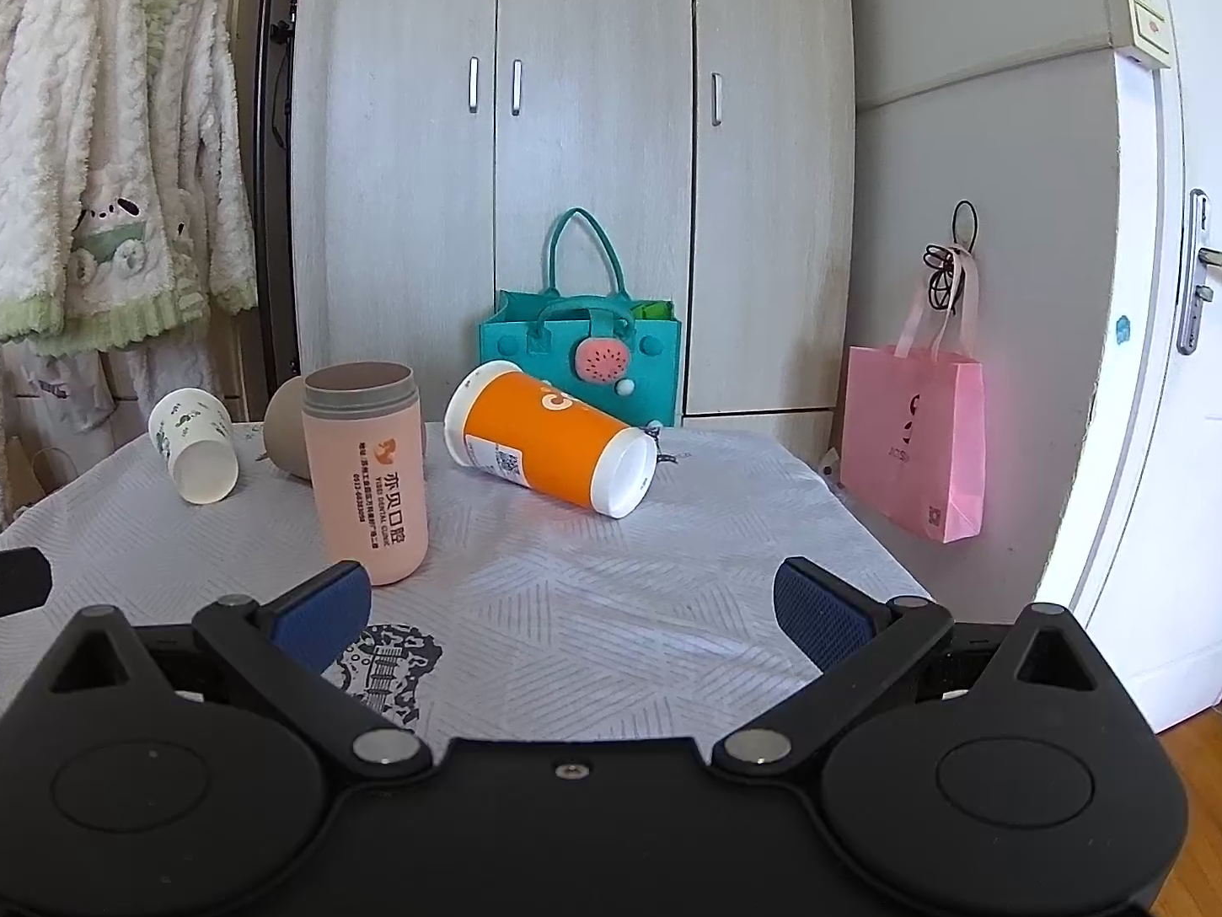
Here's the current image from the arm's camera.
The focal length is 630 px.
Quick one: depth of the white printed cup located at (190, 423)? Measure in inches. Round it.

Roughly 16 in.

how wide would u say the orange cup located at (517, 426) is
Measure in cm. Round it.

Best guess: 7 cm.

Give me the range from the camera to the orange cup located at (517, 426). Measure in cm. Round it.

That's 43 cm.

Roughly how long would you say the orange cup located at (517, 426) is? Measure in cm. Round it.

Around 15 cm, longest side.

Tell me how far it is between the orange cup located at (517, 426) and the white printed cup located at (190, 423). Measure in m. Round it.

Best guess: 0.24 m.

